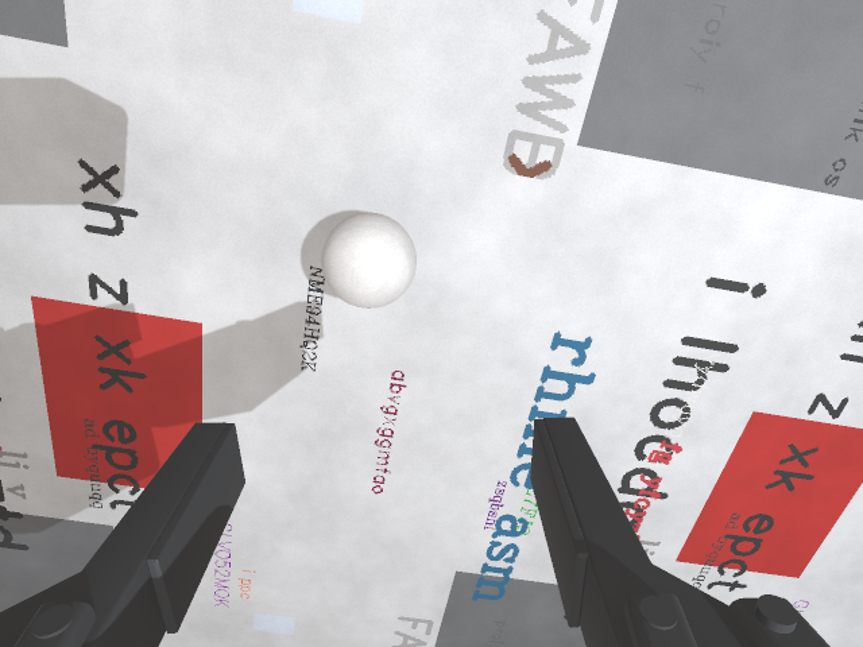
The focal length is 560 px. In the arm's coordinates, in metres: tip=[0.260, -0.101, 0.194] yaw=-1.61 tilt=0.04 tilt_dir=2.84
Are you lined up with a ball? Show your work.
Ball: at (368, 260)
Where the gripper would land: (410, 252)
Offset right in the image ≈ -0.016 m
Offset up in the image ≈ 0.001 m
Image right, in the arm's axes = (cos(yaw), sin(yaw)) = (cos(-1.61), sin(-1.61)) = (-0.039, -0.999)
Image up, in the arm's axes = (-sin(yaw), cos(yaw)) = (0.999, -0.039)
Move = offset right × image right + offset up × image up = -0.016 × (-0.039, -0.999) + 0.001 × (0.999, -0.039) = (0.002, 0.016) m
Target = tip + move = (0.260, -0.101) + (0.002, 0.016) = (0.262, -0.085) m
Length of the move = √(0.002² + 0.016²) = 0.016 m
Lined up (within 0.02 m)? 0.016 < 0.02, so yes
